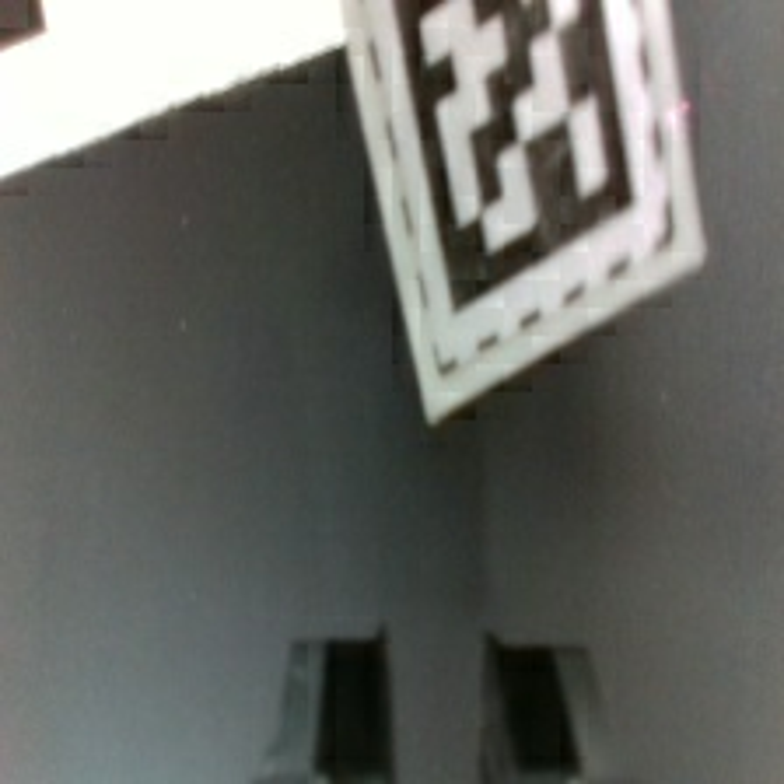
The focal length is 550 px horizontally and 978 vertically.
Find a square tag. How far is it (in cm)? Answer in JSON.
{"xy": [533, 159], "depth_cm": 6.1}
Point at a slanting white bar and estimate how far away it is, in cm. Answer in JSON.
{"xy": [99, 68], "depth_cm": 9.2}
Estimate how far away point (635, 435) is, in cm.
9.2
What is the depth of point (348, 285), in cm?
9.3
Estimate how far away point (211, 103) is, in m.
0.091
